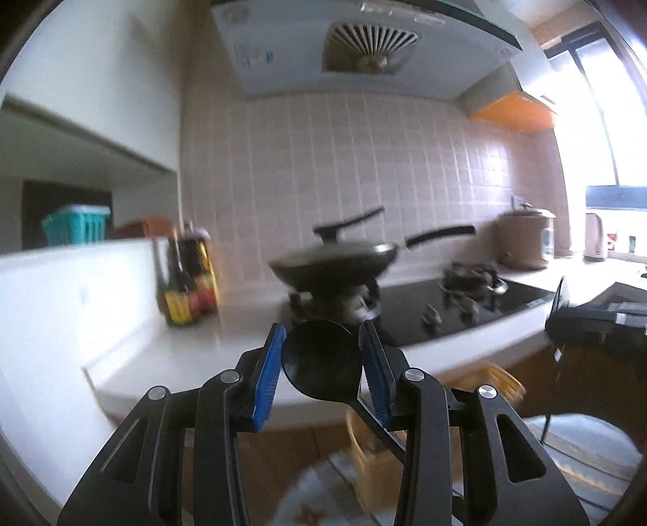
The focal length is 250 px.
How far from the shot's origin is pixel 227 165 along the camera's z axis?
2.571 ft

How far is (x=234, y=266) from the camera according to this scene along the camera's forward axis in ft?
2.75

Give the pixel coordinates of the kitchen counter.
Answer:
[227,335]

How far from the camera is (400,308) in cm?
57.8

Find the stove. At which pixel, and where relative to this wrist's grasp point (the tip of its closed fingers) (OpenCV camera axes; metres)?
[465,300], offset (0.304, 0.033, 0.338)

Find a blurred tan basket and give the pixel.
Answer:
(375, 448)

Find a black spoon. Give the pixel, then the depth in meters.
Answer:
[321, 362], 0.110 meters

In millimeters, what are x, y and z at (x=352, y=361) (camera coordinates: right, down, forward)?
(14, 43, 108)

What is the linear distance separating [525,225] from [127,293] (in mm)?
1290

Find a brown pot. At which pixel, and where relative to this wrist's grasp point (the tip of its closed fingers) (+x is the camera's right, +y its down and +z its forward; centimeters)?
(526, 239), offset (79.6, -15.0, 60.1)

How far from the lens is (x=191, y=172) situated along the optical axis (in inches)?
30.29

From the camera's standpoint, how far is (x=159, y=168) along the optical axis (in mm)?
656

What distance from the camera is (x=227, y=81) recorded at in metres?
0.72

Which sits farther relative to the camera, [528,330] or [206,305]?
[206,305]

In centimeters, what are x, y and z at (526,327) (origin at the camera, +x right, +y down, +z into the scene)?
(39.3, 11.3, 35.4)

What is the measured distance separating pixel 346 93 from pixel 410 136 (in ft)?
1.00

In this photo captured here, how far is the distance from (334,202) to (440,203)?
1.422 ft

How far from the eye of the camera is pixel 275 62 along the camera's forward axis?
578mm

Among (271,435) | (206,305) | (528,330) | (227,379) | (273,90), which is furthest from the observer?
(273,90)

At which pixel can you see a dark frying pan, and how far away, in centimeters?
[335,259], 45.9 centimeters

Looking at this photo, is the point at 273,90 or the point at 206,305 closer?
the point at 206,305

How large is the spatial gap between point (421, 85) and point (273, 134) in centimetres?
63.5

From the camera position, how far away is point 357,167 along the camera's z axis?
0.84m
